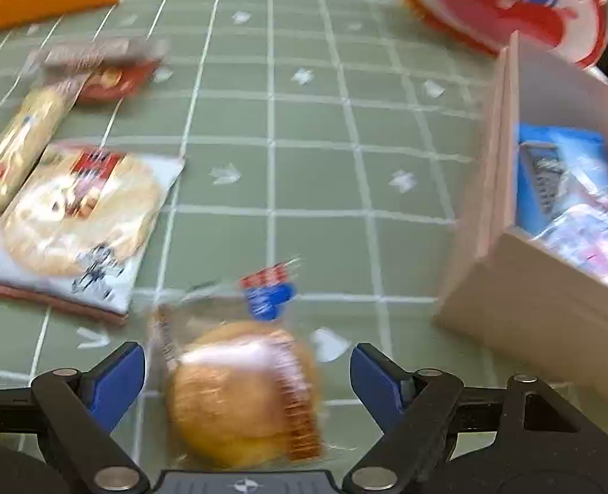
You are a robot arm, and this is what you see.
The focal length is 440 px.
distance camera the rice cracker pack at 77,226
17.9 centimetres.
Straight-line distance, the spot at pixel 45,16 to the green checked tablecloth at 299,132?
29.1 centimetres.
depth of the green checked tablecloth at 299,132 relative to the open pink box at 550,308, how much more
10.0 centimetres.
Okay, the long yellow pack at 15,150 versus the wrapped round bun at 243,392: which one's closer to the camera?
The wrapped round bun.
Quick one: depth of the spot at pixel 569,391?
17.7 centimetres.
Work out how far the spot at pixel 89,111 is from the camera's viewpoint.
24.9 centimetres.
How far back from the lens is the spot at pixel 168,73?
28.0 centimetres.
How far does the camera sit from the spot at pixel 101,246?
17.4 centimetres.
